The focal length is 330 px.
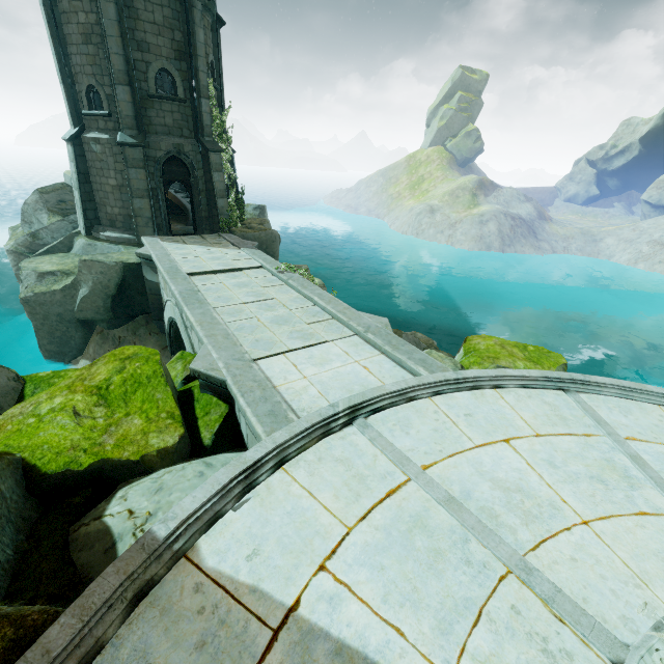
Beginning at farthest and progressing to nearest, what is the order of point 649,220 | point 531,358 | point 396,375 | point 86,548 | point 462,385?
point 649,220 → point 531,358 → point 396,375 → point 462,385 → point 86,548

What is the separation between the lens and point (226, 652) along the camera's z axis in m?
2.90

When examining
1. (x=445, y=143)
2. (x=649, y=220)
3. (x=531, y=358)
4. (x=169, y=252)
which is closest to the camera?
(x=531, y=358)

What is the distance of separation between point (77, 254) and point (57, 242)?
1.44m

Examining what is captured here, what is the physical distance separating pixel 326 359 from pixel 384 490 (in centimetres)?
342

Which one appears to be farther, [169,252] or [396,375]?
[169,252]

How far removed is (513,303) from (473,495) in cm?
3752

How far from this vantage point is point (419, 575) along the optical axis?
140 inches

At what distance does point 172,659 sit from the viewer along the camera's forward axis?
2834 millimetres

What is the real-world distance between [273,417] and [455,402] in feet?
11.1

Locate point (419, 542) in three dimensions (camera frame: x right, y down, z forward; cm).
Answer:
(102, 244, 386)

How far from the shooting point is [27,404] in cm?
575

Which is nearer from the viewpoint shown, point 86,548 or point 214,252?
point 86,548

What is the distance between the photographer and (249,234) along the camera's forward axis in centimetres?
1694

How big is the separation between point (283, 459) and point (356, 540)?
1444 millimetres

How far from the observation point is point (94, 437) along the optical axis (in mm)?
5359

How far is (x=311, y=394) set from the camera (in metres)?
6.27

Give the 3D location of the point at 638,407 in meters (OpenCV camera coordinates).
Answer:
(5.98, 1.47, 6.47)

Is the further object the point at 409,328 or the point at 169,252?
the point at 409,328

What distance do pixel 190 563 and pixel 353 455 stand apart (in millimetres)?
2379

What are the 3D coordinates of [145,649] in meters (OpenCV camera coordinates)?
(-1.61, 2.75, 2.88)

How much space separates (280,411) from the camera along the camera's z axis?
215 inches

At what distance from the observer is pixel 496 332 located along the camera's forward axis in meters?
34.7
